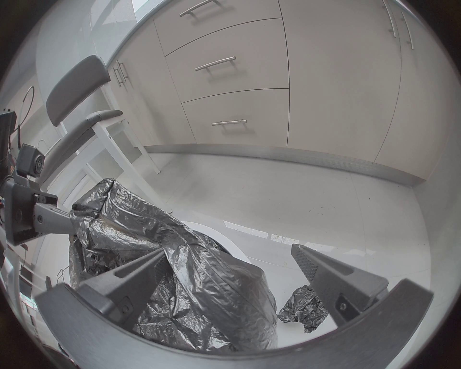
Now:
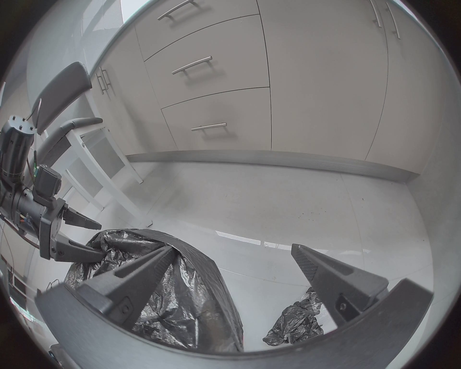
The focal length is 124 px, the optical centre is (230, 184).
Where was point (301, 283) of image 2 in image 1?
hidden
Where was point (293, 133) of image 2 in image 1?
[308, 133]
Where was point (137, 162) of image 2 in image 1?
[154, 153]
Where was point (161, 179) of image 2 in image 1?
[179, 170]
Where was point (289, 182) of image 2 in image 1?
[302, 179]
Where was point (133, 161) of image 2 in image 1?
[150, 152]
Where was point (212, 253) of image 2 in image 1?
[228, 240]
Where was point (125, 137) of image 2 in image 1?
[143, 129]
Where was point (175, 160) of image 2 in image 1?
[192, 152]
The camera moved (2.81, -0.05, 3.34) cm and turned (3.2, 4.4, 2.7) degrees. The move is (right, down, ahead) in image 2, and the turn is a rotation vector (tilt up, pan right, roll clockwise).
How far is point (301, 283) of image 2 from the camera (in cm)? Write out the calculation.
Match in image 1: hidden, so can't triangulate
Estimated depth ≈ 22.6 cm
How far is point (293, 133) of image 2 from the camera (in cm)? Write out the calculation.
Match in image 1: (308, 133)
Lens distortion: too large to triangulate
Estimated depth ≈ 37.0 cm
